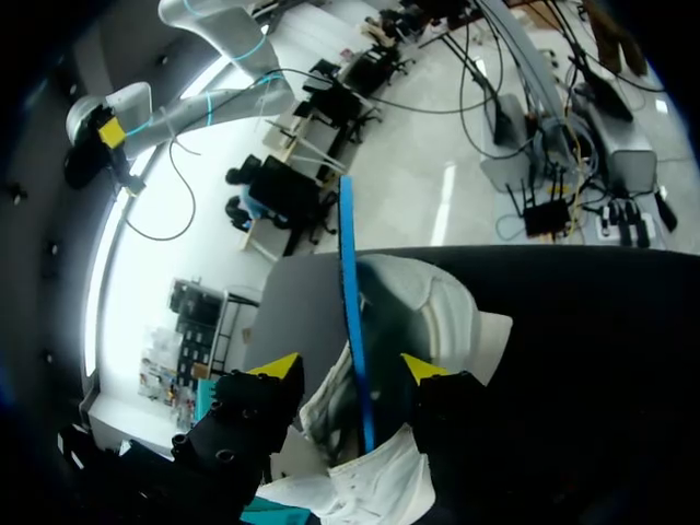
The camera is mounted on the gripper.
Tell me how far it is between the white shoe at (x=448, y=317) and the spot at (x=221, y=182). 3.177 meters
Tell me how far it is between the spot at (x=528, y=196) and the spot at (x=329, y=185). 2.505 meters
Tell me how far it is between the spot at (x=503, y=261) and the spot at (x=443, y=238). 1.069 meters
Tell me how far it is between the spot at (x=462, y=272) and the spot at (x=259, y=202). 2.010 meters
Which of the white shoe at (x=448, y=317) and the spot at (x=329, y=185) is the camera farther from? the spot at (x=329, y=185)
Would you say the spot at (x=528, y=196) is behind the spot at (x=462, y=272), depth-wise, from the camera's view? yes
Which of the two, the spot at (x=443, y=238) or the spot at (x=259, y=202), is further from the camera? the spot at (x=259, y=202)
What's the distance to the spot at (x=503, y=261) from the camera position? 0.167 meters
